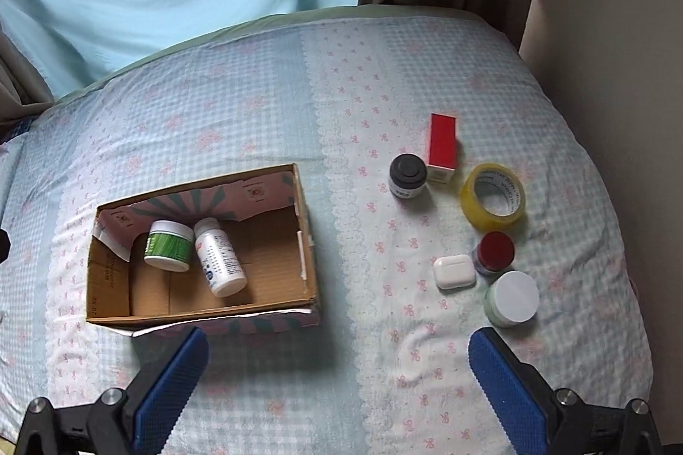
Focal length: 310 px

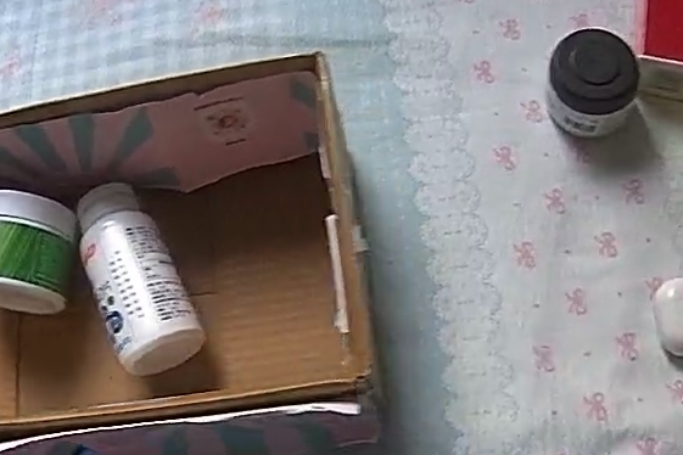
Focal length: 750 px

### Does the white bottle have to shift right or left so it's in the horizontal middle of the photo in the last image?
right

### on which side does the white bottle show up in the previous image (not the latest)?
left

